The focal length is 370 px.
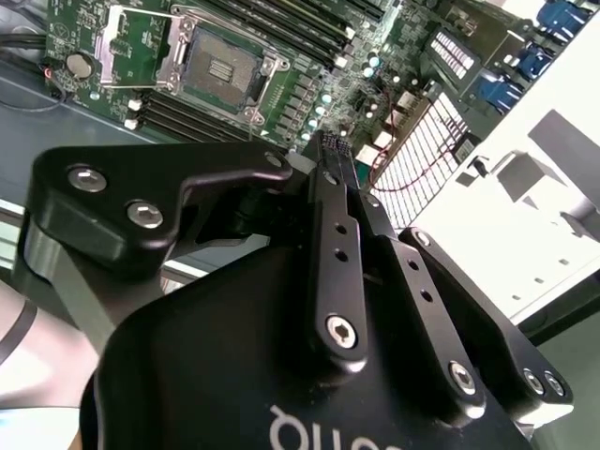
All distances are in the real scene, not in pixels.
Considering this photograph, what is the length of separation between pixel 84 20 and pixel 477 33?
0.983 ft

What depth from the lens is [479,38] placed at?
22.1 centimetres

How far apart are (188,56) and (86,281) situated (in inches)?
11.51

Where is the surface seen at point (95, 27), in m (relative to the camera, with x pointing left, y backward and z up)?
(0.169, -0.305, 0.163)

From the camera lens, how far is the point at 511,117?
0.181 metres

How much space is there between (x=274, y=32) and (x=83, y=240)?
279mm

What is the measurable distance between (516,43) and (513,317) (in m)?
0.462

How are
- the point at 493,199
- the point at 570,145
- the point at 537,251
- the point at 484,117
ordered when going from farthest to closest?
the point at 537,251 → the point at 493,199 → the point at 570,145 → the point at 484,117

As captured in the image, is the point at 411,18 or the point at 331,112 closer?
the point at 411,18

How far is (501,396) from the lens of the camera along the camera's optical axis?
89mm

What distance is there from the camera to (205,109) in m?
0.343

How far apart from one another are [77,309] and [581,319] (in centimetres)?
220.8

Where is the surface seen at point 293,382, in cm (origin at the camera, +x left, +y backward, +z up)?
(0.1, -6.5, -2.8)

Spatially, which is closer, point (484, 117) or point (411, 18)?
point (484, 117)

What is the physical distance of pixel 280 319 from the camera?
7.5 centimetres

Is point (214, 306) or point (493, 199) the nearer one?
point (214, 306)

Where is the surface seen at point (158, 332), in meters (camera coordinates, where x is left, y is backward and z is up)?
(0.023, -0.061, -0.018)

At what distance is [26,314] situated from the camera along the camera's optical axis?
397 millimetres

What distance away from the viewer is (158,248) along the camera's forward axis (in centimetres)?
7.1

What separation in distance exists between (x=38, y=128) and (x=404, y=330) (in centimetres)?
33.9

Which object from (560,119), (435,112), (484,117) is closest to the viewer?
(484,117)

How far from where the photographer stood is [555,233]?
44.1cm

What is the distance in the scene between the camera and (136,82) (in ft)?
1.087
